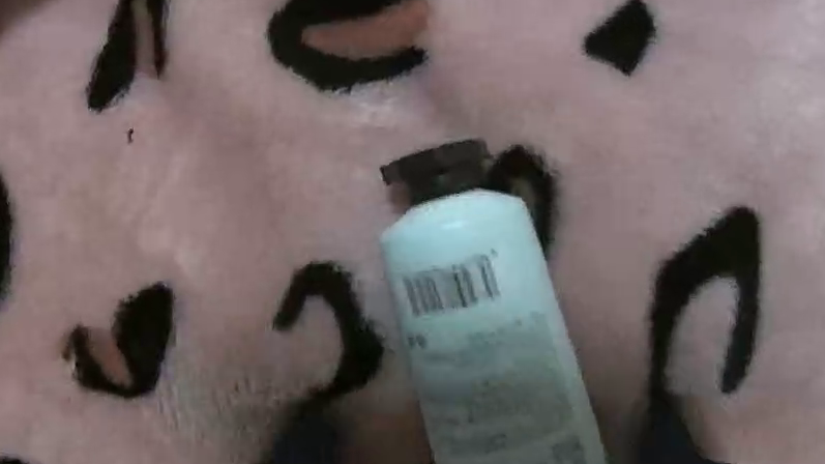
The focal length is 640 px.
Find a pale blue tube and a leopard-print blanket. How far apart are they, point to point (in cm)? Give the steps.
Pale blue tube: at (506, 433), depth ≈ 9.5 cm
Leopard-print blanket: at (175, 133), depth ≈ 10.2 cm
Difference across the image ≈ 7.6 cm
Depth difference = 10.2 − 9.5 = 0.7 cm
Distance = √(difference across the image² + depth difference²) = √(7.6² + 0.7²) = 7.6 cm
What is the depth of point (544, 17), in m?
0.106
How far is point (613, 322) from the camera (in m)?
0.103
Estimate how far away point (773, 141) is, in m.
0.106
